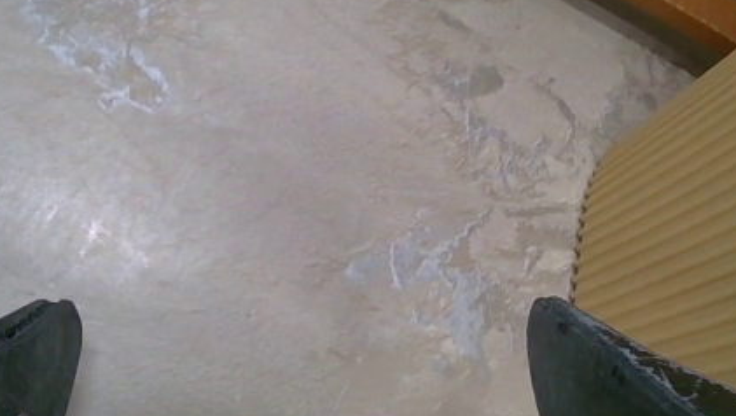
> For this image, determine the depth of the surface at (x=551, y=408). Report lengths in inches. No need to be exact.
In camera coordinates, the surface at (x=551, y=408) has a depth of 5 inches.
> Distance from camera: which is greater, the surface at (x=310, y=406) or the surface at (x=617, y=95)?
Of the surface at (x=310, y=406) and the surface at (x=617, y=95), the one sitting further away is the surface at (x=617, y=95).
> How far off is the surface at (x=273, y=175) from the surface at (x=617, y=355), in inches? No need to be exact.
Straight-line distance, the surface at (x=617, y=355) to the surface at (x=273, y=175): 5 inches.
